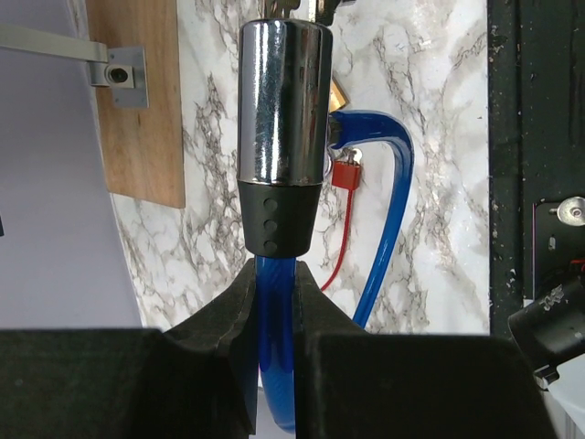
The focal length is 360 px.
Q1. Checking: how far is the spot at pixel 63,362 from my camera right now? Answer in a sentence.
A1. The camera sees the spot at pixel 63,362 at a depth of 0.03 m.

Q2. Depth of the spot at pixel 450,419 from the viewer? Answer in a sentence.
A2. In camera coordinates, the spot at pixel 450,419 has a depth of 0.03 m.

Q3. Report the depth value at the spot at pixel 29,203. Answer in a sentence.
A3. From the look of it, the spot at pixel 29,203 is 0.64 m from the camera.

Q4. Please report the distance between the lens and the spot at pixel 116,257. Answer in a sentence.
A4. The estimated depth of the spot at pixel 116,257 from the camera is 0.79 m.

